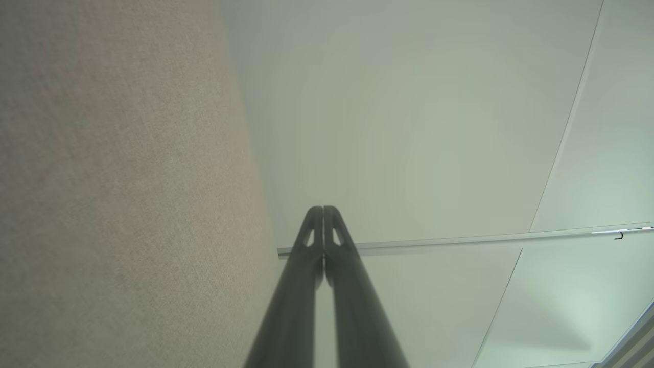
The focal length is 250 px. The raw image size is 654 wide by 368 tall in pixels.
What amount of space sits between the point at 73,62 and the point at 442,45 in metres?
0.76

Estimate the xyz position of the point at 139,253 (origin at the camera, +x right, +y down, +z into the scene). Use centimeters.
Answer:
(-13.1, 4.2, 17.3)

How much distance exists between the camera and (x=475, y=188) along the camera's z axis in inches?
32.27

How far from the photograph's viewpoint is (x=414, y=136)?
2.509ft

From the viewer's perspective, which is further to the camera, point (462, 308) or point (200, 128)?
point (462, 308)

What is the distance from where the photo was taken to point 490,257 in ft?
3.00

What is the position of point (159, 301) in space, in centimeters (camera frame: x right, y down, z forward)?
(-12.9, 8.3, 18.9)

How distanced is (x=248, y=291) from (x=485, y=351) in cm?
127.1

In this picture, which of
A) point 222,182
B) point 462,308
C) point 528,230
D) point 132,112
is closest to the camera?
point 132,112

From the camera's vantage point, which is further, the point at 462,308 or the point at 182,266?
the point at 462,308

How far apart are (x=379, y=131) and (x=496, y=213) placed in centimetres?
50.0

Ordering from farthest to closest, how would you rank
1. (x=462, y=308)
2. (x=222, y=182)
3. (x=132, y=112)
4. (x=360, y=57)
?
(x=462, y=308)
(x=360, y=57)
(x=222, y=182)
(x=132, y=112)

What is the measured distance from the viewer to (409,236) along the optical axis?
95.2cm

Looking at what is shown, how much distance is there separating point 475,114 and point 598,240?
65.6cm

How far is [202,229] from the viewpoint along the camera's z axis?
0.25 m

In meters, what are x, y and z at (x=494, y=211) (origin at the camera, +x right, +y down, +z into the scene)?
(0.575, 0.062, 0.842)

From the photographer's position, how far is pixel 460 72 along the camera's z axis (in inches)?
26.64

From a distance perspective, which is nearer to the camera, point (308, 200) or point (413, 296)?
point (308, 200)

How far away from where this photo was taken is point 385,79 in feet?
2.28

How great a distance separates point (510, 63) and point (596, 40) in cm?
19.9

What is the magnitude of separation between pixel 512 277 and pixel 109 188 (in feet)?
3.92

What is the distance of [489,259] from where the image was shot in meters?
0.92

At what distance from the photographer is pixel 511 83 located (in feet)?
2.11
